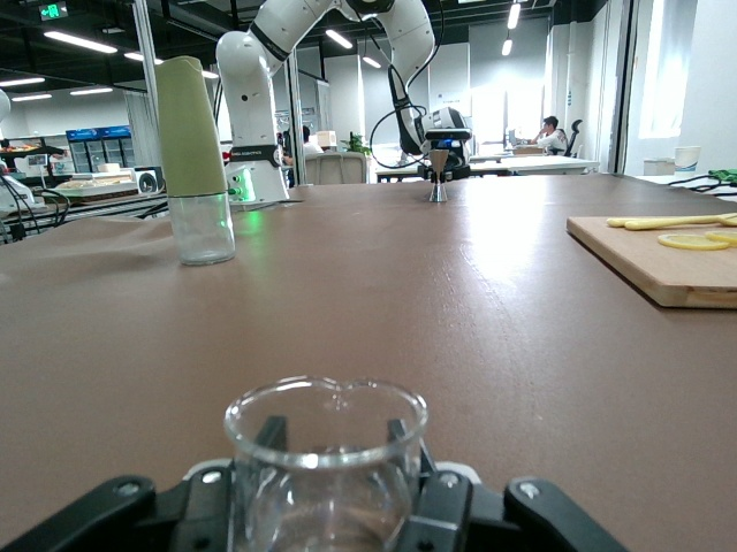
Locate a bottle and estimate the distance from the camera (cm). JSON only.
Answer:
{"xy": [194, 155], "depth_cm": 51.6}

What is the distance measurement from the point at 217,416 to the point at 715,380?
252 mm

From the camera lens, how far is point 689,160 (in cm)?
142.1

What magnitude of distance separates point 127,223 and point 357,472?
0.954 metres

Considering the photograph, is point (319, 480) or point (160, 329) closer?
point (319, 480)

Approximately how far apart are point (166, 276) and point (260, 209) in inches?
24.03

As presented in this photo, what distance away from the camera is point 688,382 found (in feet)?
0.740

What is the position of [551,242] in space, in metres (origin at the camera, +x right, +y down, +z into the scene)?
(0.228, -0.046, 0.565)

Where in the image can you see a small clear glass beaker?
[325, 461]

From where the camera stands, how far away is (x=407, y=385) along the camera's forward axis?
0.238m

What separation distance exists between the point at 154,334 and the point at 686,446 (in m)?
0.325

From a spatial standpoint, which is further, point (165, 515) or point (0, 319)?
point (0, 319)

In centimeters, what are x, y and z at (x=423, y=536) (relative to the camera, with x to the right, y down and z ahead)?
(1.0, 5.0, 8.6)

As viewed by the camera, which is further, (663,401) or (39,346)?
(39,346)

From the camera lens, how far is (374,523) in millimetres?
125

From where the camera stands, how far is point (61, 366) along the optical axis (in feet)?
0.928

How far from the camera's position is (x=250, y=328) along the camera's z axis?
0.330 m

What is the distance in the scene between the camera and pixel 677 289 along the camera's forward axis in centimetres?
31.7

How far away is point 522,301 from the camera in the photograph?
35.6cm
